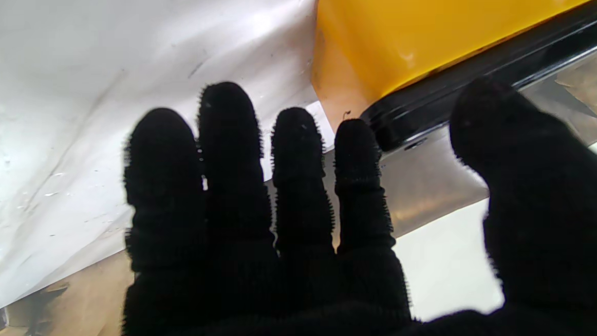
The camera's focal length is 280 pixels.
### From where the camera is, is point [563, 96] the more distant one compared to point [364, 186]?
yes

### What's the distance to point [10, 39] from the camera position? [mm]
90

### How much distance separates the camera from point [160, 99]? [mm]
153

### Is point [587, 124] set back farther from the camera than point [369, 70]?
yes

